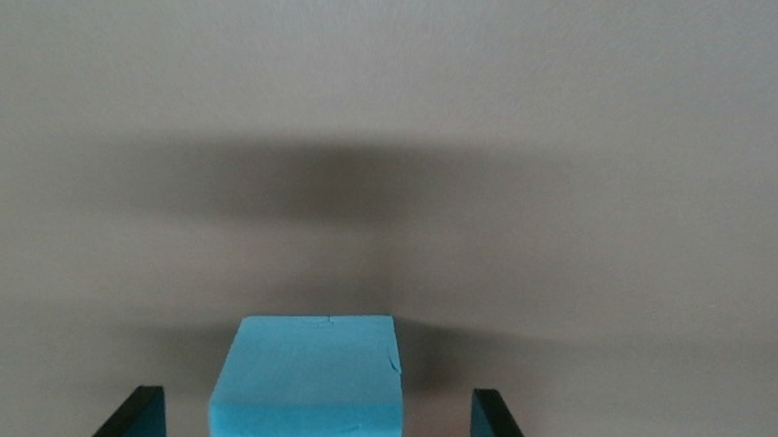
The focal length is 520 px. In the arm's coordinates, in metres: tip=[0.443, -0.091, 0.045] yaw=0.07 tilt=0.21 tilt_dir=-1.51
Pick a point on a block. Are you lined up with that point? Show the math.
Block: pixel (305, 409)
Where the gripper would land: (320, 400)
Offset right in the image ≈ -0.005 m
Offset up in the image ≈ 0.000 m
Image right, in the arm's axes = (cos(yaw), sin(yaw)) = (cos(0.07), sin(0.07)) = (0.998, 0.070)
Image up, in the arm's axes = (-sin(yaw), cos(yaw)) = (-0.070, 0.998)
Move = offset right × image right + offset up × image up = -0.005 × (0.998, 0.070) + 0.000 × (-0.070, 0.998) = (-0.005, 0.000) m
Target = tip + move = (0.443, -0.091) + (-0.005, 0.000) = (0.438, -0.091) m
Distance to move = √((-0.005)² + 0.000²) = 0.005 m
Lined up (within 0.02 m)? 0.005 < 0.02, so yes
